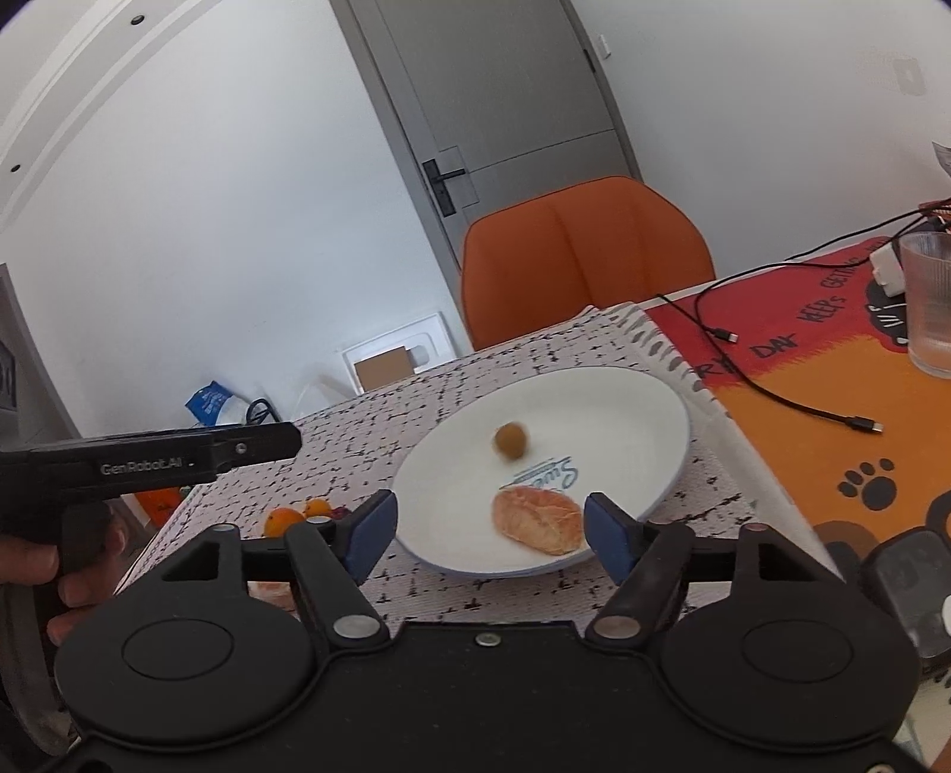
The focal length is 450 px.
After a horizontal flip (left swapped with right), which half of the image would the part of the white plate near (x=624, y=411) be in, right or left?
left
If something struck the white plate near (x=624, y=411) on its right as seen in the photo, would the white plate near (x=624, y=411) move toward the edge or the middle of the frame?
the middle
